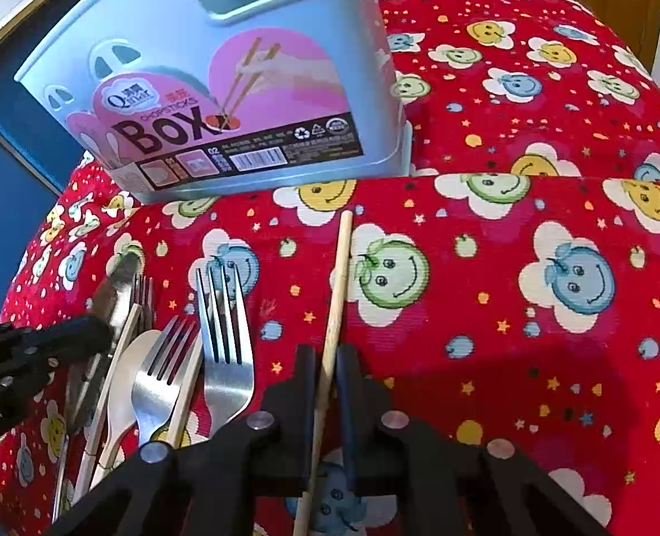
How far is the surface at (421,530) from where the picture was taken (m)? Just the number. 0.044
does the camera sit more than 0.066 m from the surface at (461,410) Yep
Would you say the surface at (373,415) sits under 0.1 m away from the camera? Yep
